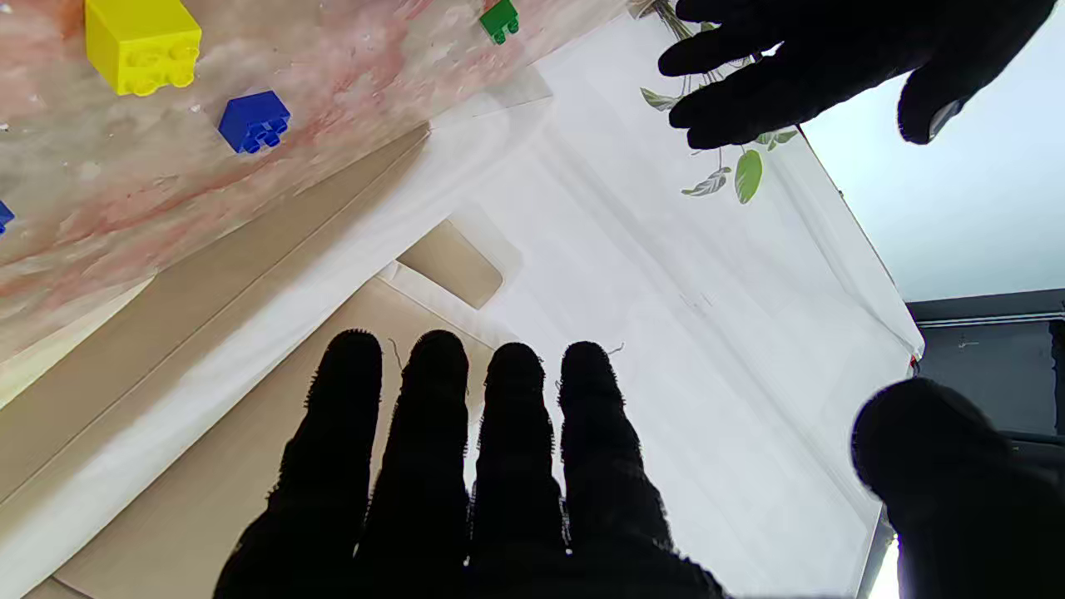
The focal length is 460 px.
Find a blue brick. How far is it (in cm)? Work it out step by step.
Position in the image: (253, 121)
Endpoints: (218, 132), (290, 115)
Apparent size = sqrt((290 - 218)^2 + (132 - 115)^2) = 74 px
Actual size: about 4.6 cm
Distance = focal length * actual size / apparent size = 460 * 4.6 / 74 = 28.6 cm
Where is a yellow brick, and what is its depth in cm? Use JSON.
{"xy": [143, 43], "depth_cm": 17.1}
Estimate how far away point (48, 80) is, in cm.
17.7
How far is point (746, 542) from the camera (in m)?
0.733
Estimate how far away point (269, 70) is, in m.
0.276
